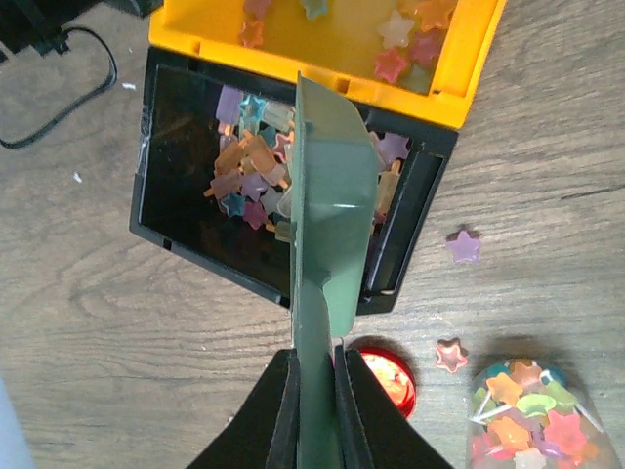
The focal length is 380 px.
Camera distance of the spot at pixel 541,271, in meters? 0.238 m, roughly.
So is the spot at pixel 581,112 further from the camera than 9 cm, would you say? yes
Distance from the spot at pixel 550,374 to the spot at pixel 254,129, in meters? Roughly 0.255 m in a straight line.
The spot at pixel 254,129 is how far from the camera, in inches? Its depth is about 11.1 in.
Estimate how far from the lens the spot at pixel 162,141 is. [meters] 0.246 m, roughly.
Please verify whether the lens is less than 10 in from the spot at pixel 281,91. yes
